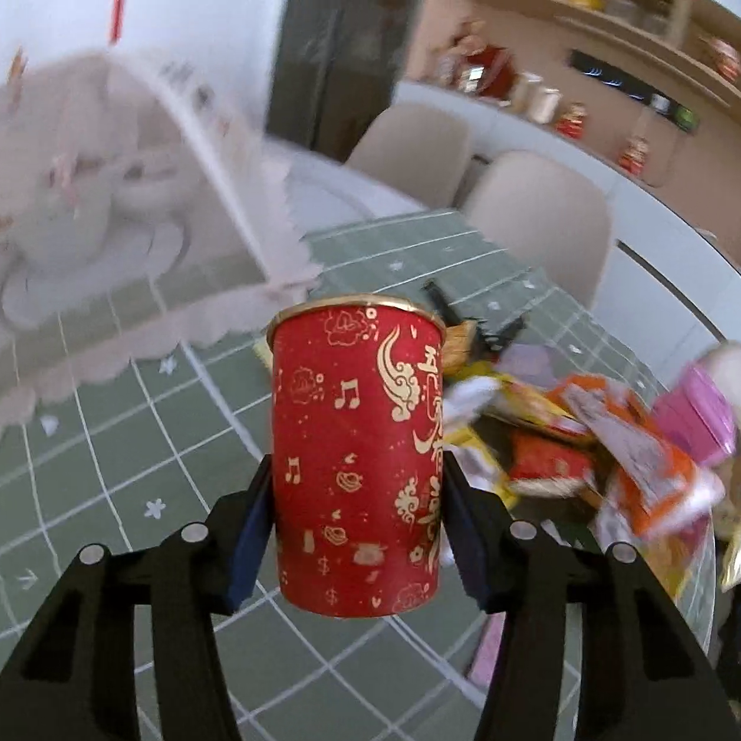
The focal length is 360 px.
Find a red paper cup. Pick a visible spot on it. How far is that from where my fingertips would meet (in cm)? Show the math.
Where the fingertips would meet: pixel (354, 471), depth ≈ 13.1 cm
Red paper cup: pixel (357, 363), depth ≈ 9.2 cm
Ahead = object depth - fingertip depth = 9.2 - 13.1 = -3.9 cm
Right of the fingertips ≈ 0.1 cm
Down from the fingertips ≈ -3.8 cm
Total distance = √(ahead² + right² + down²) = √((-3.9)² + 0.1² + (-3.8)²) = 5.4 cm
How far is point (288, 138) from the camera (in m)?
1.517
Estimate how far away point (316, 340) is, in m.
0.095
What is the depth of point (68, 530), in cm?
14.3
